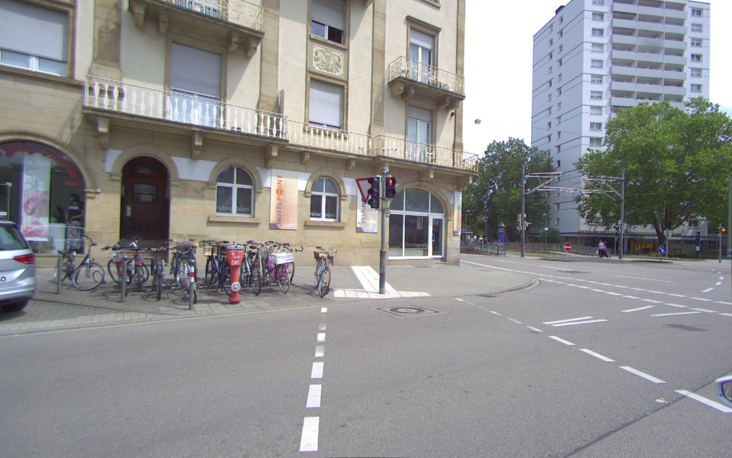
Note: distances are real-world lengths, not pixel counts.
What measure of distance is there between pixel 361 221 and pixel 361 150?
3.03 meters

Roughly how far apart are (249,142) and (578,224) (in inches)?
2705

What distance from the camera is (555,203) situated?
246 ft

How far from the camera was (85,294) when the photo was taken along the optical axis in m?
8.04

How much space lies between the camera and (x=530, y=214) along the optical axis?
74.7 m

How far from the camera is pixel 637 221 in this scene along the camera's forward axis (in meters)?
57.5

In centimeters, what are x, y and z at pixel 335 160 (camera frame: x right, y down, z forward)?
(-142, -292, 1589)

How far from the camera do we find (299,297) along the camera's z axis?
8924 millimetres

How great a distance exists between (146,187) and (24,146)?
4.11m

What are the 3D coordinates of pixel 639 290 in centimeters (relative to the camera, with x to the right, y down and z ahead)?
(817, 170, 1134)

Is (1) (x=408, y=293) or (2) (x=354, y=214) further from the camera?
(2) (x=354, y=214)

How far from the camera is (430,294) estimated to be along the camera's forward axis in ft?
33.8

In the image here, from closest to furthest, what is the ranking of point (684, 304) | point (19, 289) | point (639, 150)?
point (19, 289) → point (684, 304) → point (639, 150)

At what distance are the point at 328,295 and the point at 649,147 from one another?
5424 centimetres

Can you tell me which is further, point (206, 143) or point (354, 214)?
point (354, 214)

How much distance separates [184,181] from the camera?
12.8 meters

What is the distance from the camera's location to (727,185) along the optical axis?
47515 mm

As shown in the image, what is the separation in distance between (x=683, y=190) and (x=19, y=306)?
7302cm

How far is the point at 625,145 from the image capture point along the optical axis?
4942 cm

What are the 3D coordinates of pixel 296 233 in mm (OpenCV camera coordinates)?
(-2889, 63, 14997)

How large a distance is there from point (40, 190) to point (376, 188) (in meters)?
10.0

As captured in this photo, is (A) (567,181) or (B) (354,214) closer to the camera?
(B) (354,214)

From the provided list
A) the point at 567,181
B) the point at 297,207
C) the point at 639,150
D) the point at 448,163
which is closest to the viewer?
the point at 297,207
